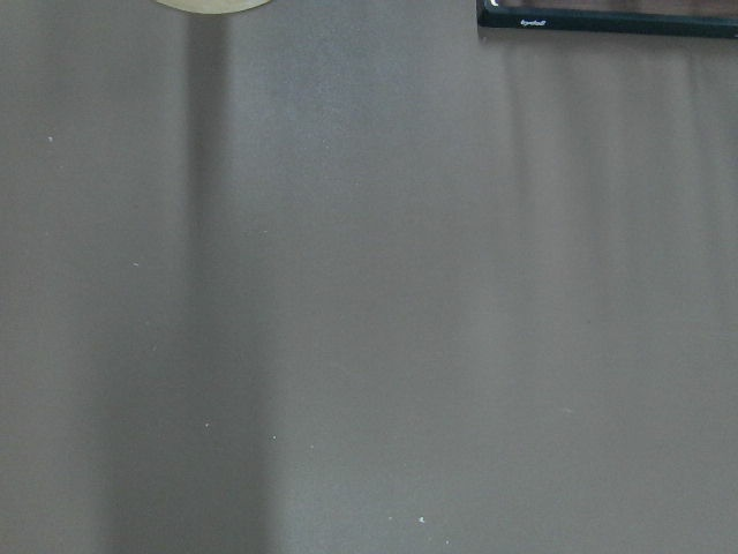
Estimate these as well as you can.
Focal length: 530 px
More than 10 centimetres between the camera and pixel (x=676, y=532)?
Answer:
Yes.
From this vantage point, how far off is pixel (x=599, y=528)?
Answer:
32.0 centimetres.
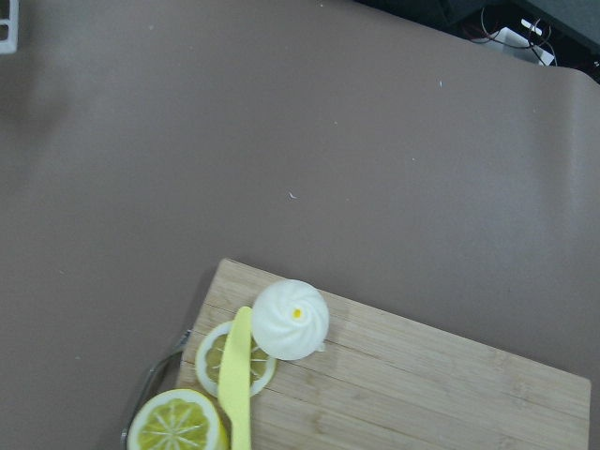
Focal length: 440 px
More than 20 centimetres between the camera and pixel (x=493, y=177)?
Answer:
Yes.
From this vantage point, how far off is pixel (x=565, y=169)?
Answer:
46.1 centimetres.
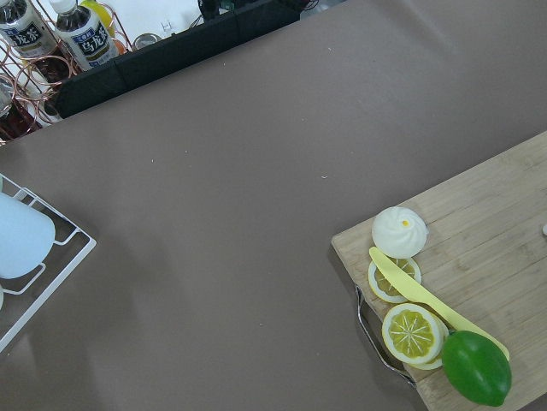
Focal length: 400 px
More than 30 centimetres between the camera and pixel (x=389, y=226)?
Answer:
Yes.
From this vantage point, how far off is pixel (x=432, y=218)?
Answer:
46.9 centimetres.
